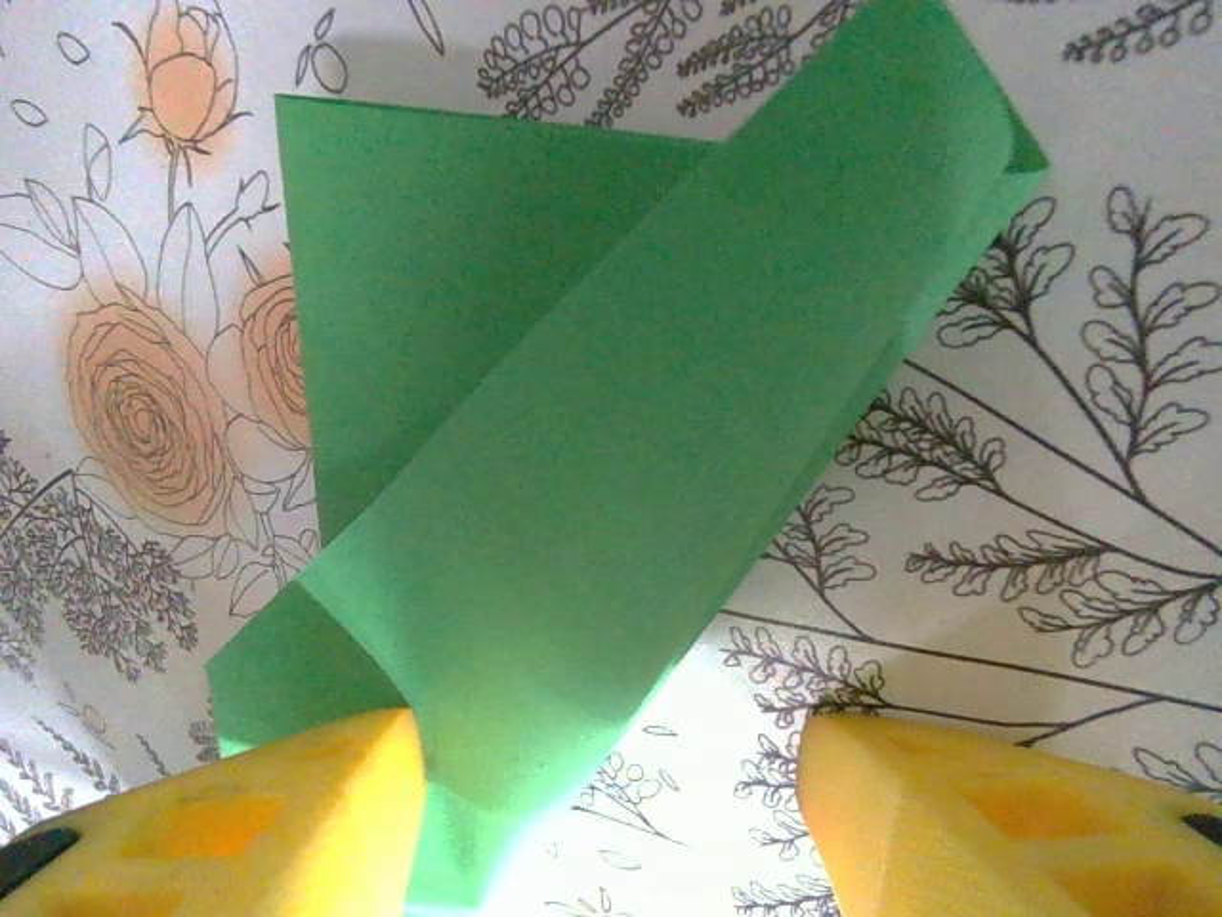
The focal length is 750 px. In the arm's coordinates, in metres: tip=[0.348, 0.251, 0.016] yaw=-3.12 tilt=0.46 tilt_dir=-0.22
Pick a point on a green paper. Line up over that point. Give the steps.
Green paper: at (592, 348)
Where the gripper would land: (633, 731)
Offset right in the image: about -0.002 m
Offset up in the image: about 0.050 m
Image right, in the arm's axes = (cos(yaw), sin(yaw)) = (cos(-3.12), sin(-3.12)) = (-1.000, -0.022)
Image up, in the arm's axes = (-sin(yaw), cos(yaw)) = (0.022, -1.000)
Move = offset right * image right + offset up * image up = -0.002 * (-1.000, -0.022) + 0.050 * (0.022, -1.000) = (0.003, -0.050) m
Goal = tip + move = (0.348, 0.251) + (0.003, -0.050) = (0.351, 0.201) m
Distance to move = sqrt(0.003^2 + (-0.050)^2) = 0.050 m
Lined up already (within 0.02 m)? 0.050 >= 0.02, so no
